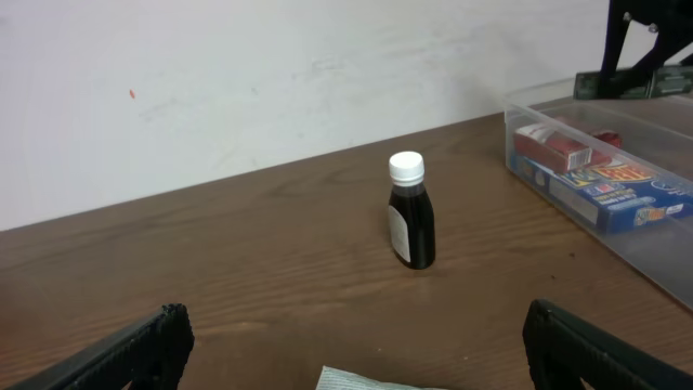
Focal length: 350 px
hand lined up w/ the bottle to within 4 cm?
nope
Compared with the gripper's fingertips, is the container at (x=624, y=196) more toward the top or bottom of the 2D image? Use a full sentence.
The container at (x=624, y=196) is nearer the top of the 2D image than the gripper's fingertips.
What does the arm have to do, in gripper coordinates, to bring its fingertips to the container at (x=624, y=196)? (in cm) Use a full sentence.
Go 23.6 cm to the right, 6.0 cm down and 19.7 cm forward.
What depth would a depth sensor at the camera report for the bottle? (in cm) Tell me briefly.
That's 31.3 cm.
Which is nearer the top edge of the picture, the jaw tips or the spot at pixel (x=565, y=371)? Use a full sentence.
The jaw tips are nearer the top of the picture than the spot at pixel (x=565, y=371).
